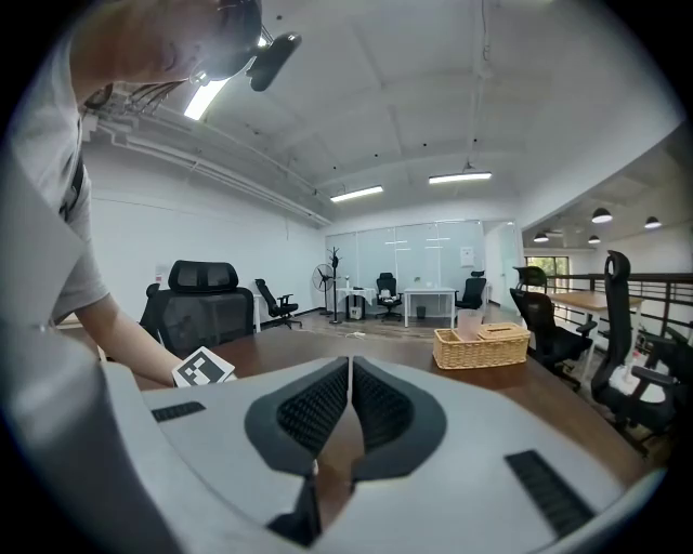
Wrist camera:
Operator: Pixel (x=251, y=256) nearer to the lens than pixel (x=205, y=305)? Format: JSON
Robot: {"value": false}
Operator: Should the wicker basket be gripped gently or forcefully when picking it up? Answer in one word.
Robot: Gently
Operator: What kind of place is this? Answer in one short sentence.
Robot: It is an office with white walls, desks and black swivel chairs.
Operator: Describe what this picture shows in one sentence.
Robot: A fisheye view over a grey and black gripper shows a wicker basket on a brown table, a person leaning in on the left holding a black-and-white marker, and an office with black chairs and white desks behind.
Operator: Could you estimate how far pixel (x=305, y=203) is from the camera? Measure in feet. No need to be exact. Format: JSON
Robot: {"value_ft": 13}
Operator: is pixel (x=422, y=245) nearer to camera compared to the basket at (x=480, y=345)
Format: JSON
Robot: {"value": false}
